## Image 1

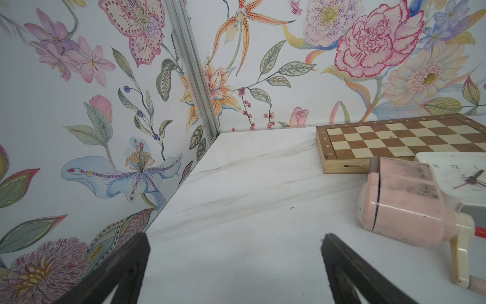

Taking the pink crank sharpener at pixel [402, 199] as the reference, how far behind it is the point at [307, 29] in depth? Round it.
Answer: 9 inches, approximately.
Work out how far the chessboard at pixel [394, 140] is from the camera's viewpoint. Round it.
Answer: About 11 inches from the camera.
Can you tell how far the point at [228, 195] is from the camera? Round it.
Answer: Looks like 12 inches.
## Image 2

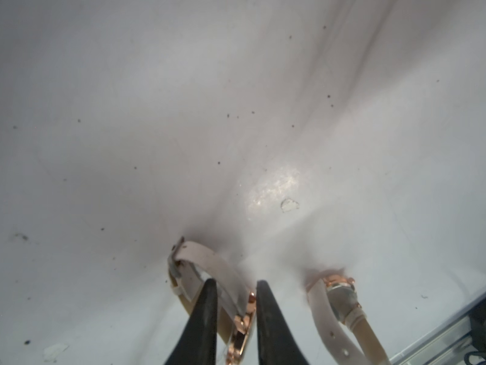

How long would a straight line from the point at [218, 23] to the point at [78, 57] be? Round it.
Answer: Straight line: 2 inches.
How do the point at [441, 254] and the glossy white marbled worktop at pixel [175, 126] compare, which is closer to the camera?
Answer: Closer: the glossy white marbled worktop at pixel [175, 126]
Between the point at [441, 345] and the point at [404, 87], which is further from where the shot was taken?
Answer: The point at [441, 345] is further away.
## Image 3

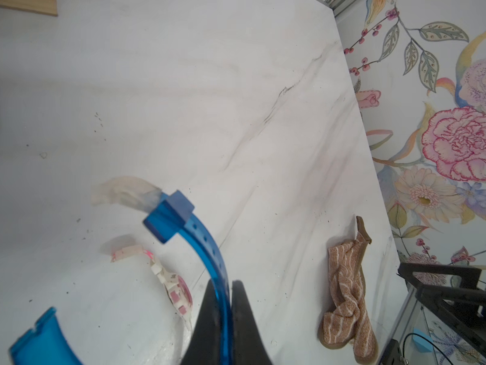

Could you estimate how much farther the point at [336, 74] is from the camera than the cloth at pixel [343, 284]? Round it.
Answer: It's 7 inches farther away.
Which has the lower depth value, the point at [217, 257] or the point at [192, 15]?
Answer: I'd say the point at [217, 257].
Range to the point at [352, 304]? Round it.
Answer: About 11 inches from the camera.
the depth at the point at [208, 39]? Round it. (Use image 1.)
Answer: 19 inches or so.
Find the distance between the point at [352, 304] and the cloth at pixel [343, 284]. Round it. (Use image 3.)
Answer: Straight line: 1 inch.
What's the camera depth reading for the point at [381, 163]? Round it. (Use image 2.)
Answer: Close to 4 inches.
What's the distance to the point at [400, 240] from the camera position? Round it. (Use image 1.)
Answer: Roughly 7 inches.
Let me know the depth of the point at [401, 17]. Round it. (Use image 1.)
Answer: Depth: 14 inches.
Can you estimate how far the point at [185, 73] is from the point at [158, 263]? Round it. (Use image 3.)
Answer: I'd say 8 inches.
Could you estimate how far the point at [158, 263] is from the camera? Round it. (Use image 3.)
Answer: I'd say 7 inches.
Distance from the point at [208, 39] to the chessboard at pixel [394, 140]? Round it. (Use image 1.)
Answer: About 19 inches.
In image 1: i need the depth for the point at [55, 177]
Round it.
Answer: Roughly 10 inches from the viewpoint.
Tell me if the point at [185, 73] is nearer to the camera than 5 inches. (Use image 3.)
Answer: No.
